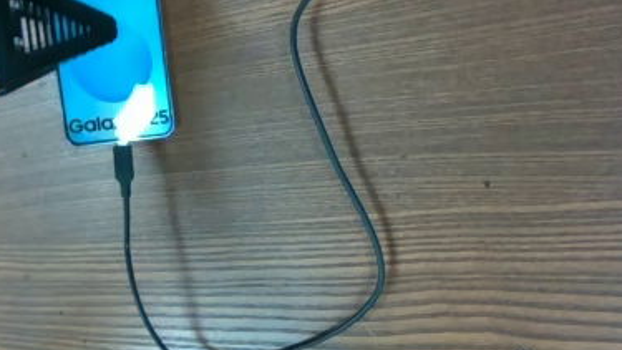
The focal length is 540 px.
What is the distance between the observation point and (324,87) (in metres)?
0.320

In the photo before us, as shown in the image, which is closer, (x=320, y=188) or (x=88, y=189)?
(x=320, y=188)

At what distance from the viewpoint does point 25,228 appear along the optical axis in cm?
40.4

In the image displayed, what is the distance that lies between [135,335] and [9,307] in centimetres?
12.9

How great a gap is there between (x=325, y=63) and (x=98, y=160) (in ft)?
0.587

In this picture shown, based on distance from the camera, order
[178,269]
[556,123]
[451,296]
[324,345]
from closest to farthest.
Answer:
[556,123]
[451,296]
[324,345]
[178,269]

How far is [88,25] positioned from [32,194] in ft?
0.546

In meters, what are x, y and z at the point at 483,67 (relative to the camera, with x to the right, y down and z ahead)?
(0.088, -0.056, 0.295)

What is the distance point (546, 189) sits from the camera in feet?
0.966

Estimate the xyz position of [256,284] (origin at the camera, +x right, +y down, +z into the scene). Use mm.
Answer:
(-37, 72, 349)

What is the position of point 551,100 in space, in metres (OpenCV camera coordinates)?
(0.119, -0.037, 0.288)

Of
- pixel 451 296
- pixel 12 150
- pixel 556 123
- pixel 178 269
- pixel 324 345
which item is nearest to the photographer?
pixel 556 123

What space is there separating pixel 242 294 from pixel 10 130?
0.226m

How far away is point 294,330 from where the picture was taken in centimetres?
34.6

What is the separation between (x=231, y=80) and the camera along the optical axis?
0.336 meters

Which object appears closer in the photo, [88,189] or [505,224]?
[505,224]

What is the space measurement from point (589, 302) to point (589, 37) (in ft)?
0.439

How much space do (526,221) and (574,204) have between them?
2.4cm

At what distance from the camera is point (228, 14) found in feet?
1.088

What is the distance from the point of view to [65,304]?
40.3cm

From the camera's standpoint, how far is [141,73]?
1.097 feet

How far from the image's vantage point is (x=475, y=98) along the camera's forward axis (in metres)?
0.298
